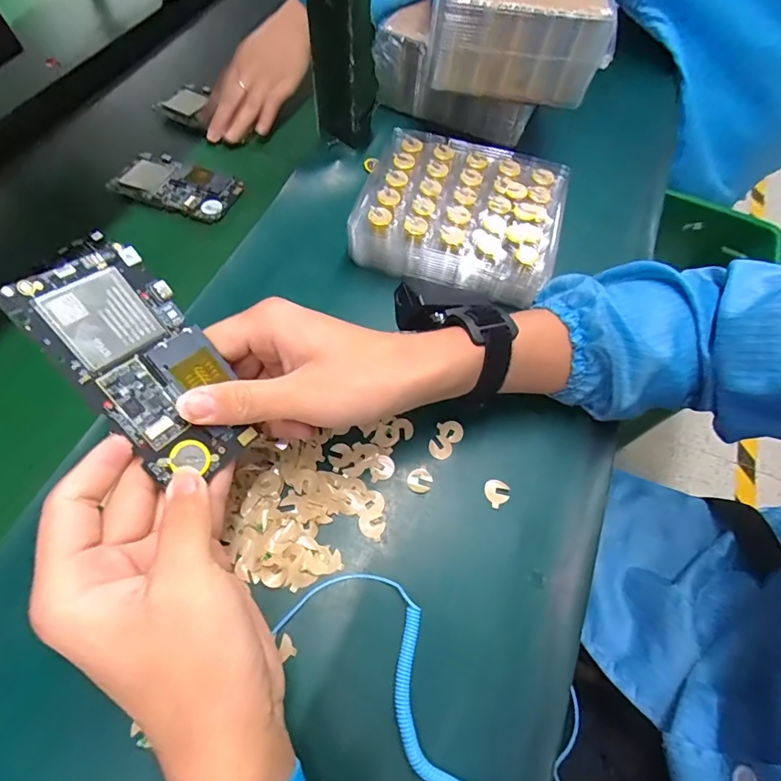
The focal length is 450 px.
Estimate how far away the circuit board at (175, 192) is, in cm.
45.7
